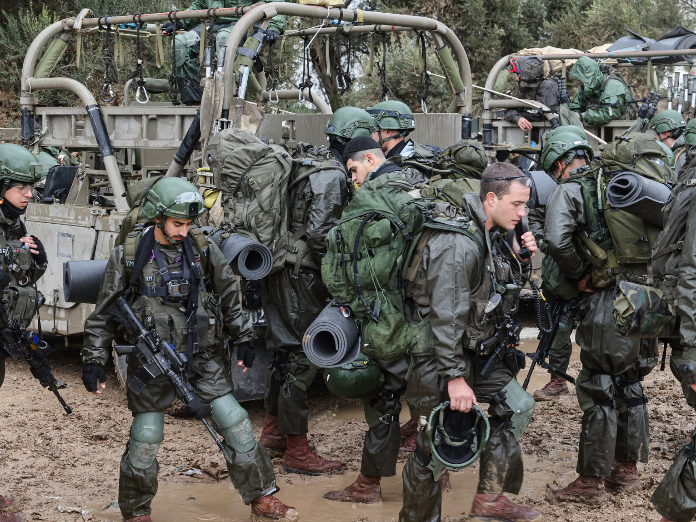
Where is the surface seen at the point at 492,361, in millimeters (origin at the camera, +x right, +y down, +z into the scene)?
(659, 457, 4566)

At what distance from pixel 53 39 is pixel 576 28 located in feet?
48.3

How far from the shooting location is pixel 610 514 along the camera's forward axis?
490 centimetres

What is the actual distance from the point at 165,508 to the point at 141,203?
1592 millimetres

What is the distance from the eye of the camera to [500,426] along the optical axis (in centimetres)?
465

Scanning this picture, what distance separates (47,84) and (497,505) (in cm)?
495

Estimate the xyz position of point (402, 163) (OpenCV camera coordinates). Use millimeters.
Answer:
(313, -558, 5781)

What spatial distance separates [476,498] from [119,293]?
1910 mm

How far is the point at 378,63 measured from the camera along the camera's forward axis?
52.8 feet

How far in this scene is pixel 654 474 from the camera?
5586 millimetres

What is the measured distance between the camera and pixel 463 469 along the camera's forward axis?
18.4 feet

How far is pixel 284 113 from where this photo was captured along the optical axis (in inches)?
307

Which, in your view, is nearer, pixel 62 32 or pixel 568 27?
pixel 62 32

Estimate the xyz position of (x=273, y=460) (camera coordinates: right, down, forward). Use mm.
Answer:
(-448, 1200, 6057)

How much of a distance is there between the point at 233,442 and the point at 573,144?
8.06 feet

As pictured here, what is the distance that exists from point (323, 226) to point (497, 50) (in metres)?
15.4

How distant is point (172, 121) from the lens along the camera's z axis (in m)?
6.99

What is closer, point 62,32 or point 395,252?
point 395,252

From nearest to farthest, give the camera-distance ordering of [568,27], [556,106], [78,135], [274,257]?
[274,257]
[78,135]
[556,106]
[568,27]

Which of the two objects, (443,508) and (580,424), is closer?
(443,508)

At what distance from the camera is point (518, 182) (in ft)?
14.4

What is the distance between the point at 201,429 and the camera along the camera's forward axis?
6595 mm

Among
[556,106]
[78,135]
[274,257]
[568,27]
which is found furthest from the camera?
[568,27]
